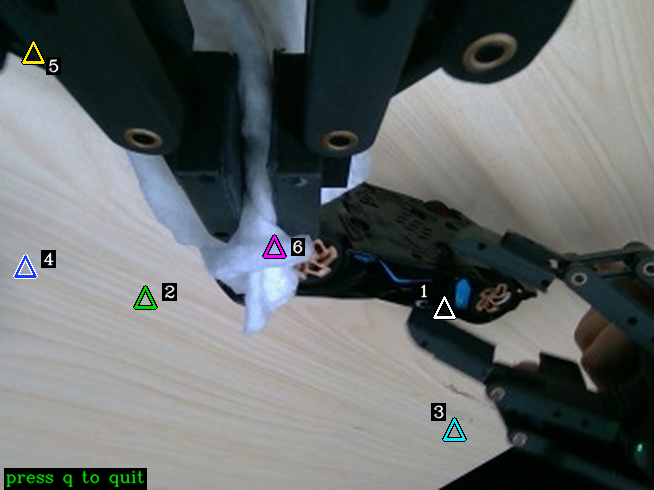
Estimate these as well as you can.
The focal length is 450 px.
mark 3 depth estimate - 43.7 cm
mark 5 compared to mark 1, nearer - mark 5
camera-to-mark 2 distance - 22.9 cm
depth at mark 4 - 19.9 cm
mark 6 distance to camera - 9.5 cm
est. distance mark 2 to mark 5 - 19.7 cm
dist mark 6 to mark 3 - 41.0 cm
